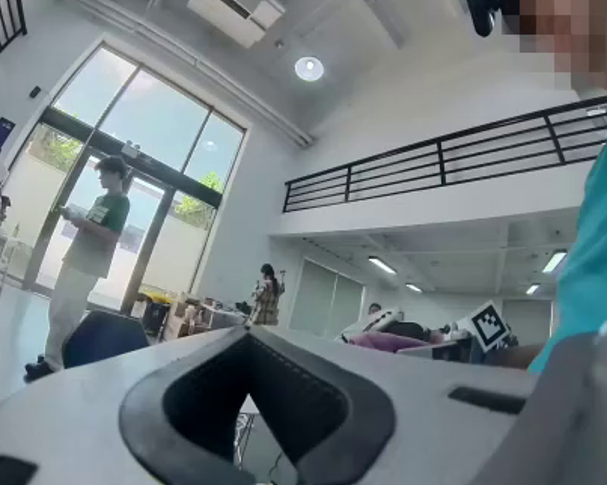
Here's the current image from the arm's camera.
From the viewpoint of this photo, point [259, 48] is 383.2 cm away.
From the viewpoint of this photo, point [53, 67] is 147.1 cm away.
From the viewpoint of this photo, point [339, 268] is 670.9 cm away.
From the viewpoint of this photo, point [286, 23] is 324.5 cm away.
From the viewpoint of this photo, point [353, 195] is 393.3 cm away.
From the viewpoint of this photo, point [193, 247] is 381.9 cm away.
